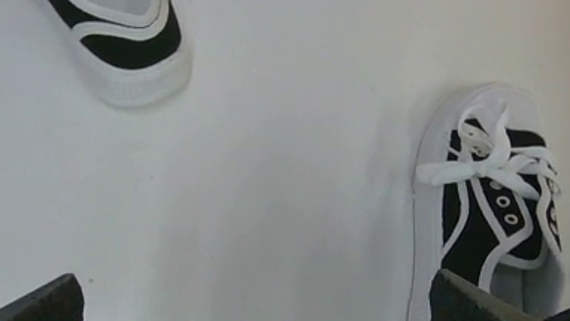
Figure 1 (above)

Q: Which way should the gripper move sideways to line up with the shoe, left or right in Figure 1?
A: right
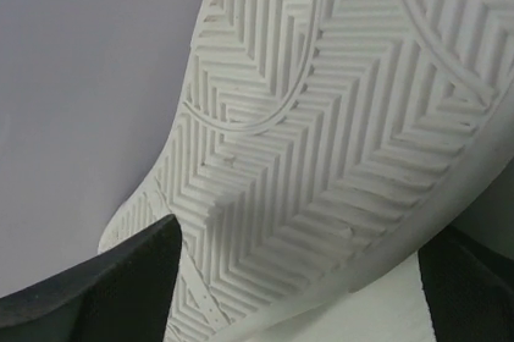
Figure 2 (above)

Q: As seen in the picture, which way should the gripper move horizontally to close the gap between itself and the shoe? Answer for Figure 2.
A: right
